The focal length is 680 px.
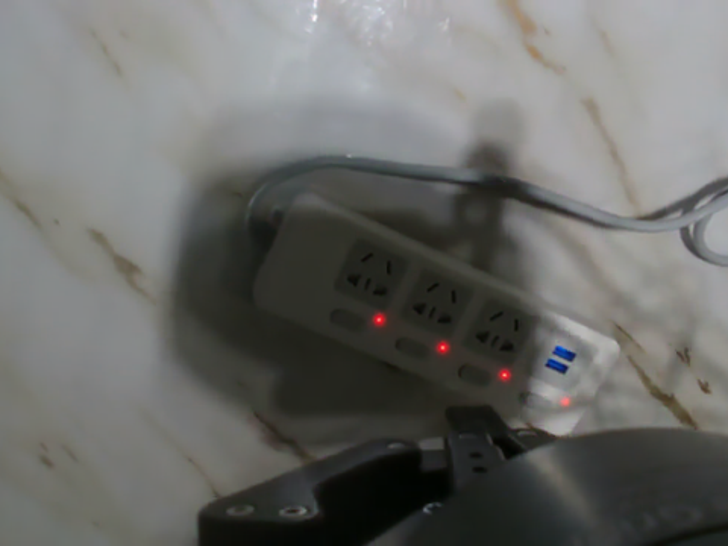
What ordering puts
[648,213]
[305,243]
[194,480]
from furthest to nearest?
[194,480], [648,213], [305,243]

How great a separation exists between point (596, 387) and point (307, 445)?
0.616 feet

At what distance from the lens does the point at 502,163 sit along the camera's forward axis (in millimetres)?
407

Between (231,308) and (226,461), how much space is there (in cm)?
10.8

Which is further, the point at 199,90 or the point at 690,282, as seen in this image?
the point at 690,282

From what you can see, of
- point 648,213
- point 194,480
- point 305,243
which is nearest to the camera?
point 305,243

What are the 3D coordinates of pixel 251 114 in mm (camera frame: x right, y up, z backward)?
(-64, 90, -391)

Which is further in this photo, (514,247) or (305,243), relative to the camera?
(514,247)

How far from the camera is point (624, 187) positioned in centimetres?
41.5

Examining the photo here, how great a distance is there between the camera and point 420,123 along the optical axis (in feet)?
1.30

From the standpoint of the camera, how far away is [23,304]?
1.363ft

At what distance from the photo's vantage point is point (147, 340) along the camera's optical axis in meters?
0.43

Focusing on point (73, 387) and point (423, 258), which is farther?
point (73, 387)

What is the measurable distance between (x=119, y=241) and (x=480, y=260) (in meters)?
0.22

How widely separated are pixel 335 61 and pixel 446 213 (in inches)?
4.29

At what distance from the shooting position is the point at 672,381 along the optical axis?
1.494 ft

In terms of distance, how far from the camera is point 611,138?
407 millimetres

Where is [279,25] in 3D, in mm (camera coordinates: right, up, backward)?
(-46, 136, -379)

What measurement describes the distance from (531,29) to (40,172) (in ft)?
0.95

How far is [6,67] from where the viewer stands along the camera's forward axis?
377 mm

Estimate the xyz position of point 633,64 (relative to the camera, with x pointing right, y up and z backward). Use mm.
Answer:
(154, 119, -395)

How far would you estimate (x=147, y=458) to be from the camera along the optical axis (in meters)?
0.45

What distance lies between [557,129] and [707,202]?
9.2cm
